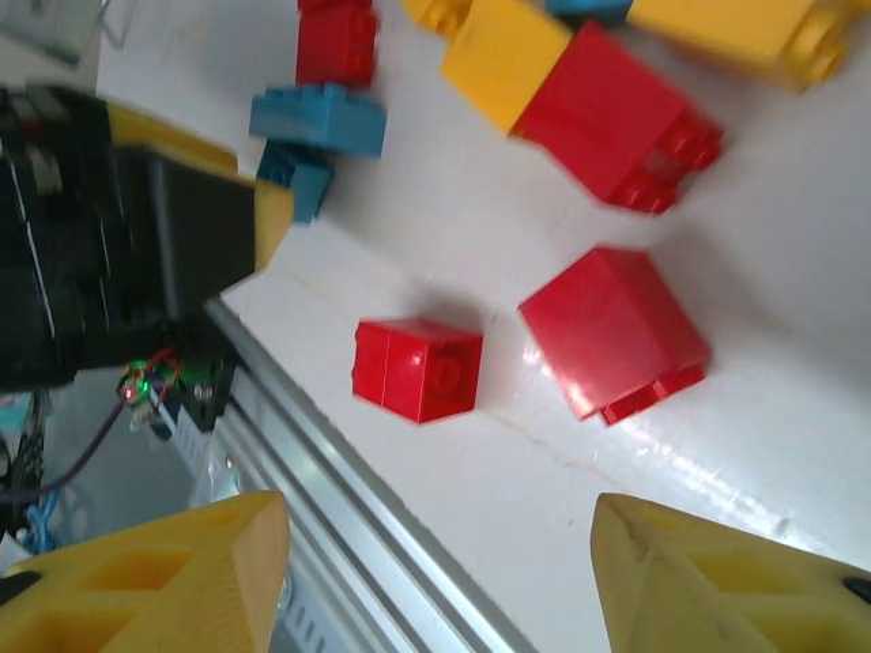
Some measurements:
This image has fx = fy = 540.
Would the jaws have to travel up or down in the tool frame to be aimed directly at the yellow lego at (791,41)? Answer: up
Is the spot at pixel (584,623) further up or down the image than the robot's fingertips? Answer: down
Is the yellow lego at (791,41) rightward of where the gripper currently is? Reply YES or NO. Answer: YES
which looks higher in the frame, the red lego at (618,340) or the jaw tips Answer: the red lego at (618,340)
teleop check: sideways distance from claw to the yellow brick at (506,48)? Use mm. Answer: 19 mm right
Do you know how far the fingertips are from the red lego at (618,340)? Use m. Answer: 0.072 m
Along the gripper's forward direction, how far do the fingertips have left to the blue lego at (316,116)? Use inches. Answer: 6.6 in
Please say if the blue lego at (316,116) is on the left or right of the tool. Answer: left
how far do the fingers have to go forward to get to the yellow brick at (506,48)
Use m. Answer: 0.109 m
